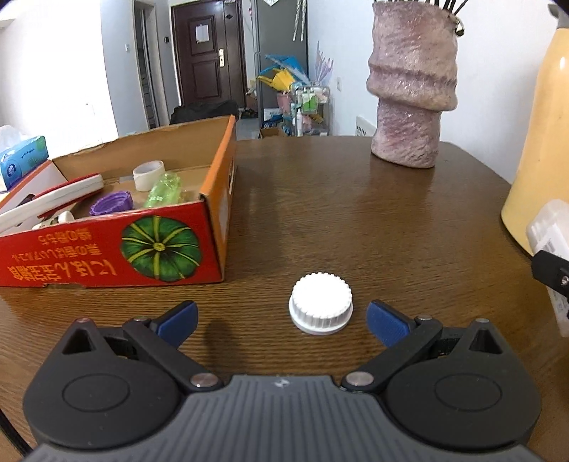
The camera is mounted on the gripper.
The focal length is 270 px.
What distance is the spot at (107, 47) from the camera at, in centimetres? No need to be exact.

Close to 167 cm.

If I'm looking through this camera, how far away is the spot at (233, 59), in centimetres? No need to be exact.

Around 359 cm.

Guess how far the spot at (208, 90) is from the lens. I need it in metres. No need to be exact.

Around 3.87 m.

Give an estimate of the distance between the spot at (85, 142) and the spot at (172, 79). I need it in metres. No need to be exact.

Estimated: 2.13 m.

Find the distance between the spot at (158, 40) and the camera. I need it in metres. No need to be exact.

The spot at (158, 40) sits about 2.77 m away.

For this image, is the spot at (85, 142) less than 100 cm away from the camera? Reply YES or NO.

NO.

